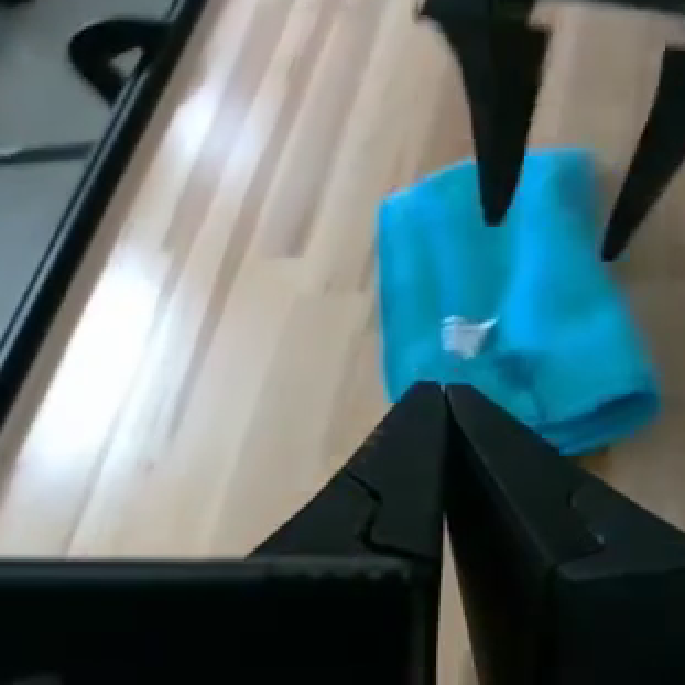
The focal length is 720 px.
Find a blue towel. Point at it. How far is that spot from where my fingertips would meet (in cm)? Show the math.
Where the fingertips would meet: pixel (454, 420), depth ≈ 11.0 cm
Blue towel: pixel (512, 278), depth ≈ 32.4 cm
Ahead = object depth - fingertip depth = 32.4 - 11.0 = 21.4 cm
Right of the fingertips ≈ 4.6 cm
Down from the fingertips ≈ -2.7 cm
Straight-line distance = √(ahead² + right² + down²) = √(21.4² + 4.6² + (-2.7)²) = 22.1 cm
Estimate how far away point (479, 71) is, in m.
0.245
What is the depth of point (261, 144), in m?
0.481
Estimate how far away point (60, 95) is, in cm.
239.4
